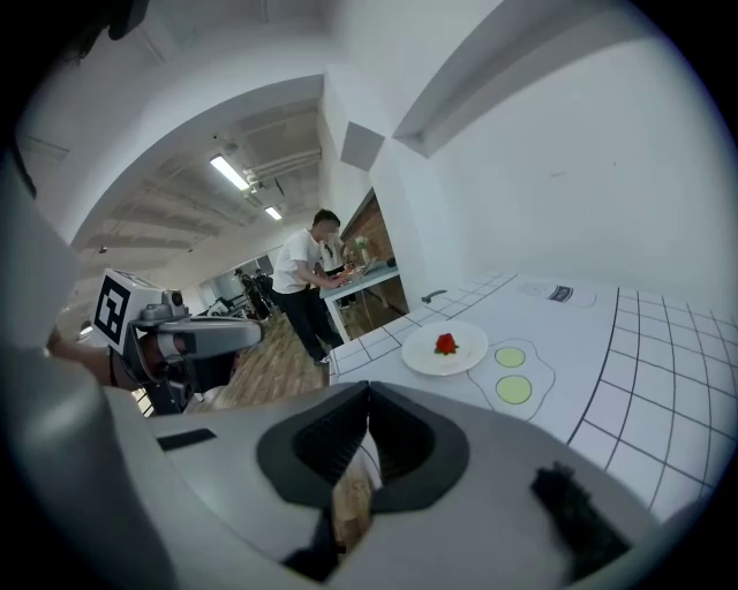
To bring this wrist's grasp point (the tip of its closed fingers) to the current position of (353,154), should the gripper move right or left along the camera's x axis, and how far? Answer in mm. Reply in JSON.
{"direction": "left", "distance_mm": 108}

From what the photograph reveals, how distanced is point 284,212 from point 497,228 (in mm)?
5926

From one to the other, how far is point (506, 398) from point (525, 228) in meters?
0.600

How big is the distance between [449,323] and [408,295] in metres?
0.923

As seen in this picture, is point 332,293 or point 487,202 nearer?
point 487,202

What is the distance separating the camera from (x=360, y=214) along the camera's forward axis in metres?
2.189

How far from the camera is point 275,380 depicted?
170.0 centimetres

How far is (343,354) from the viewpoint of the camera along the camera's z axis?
0.384m

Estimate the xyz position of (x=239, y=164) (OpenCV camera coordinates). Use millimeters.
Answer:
(-2131, -2103, 2000)

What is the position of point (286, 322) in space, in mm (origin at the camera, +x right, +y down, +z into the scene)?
(-1981, 641, 3786)

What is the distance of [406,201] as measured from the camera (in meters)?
0.809

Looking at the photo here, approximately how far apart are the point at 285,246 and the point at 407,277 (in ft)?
3.502

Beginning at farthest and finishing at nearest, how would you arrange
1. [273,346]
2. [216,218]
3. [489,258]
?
[216,218], [273,346], [489,258]

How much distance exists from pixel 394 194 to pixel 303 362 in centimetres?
195.2

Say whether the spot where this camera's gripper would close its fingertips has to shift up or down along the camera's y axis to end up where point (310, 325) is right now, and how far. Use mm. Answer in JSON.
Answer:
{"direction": "down", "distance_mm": 249}

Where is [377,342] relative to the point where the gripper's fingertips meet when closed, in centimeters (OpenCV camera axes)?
(2.0, 5.6, 27.9)

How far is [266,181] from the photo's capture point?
265.7cm

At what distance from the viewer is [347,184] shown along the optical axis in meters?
1.874

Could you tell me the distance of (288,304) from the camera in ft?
4.886

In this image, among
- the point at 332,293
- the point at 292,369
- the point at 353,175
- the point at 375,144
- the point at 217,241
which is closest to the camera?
the point at 375,144

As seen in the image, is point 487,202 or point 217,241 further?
point 217,241

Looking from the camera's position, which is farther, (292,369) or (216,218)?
(216,218)

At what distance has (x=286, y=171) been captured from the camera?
8.042ft

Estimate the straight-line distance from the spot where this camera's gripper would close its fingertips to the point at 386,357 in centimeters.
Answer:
23.2

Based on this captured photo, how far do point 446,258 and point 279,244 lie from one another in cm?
555.4

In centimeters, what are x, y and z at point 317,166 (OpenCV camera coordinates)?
(-113.9, -270.6, 309.9)

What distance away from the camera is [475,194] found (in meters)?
0.606
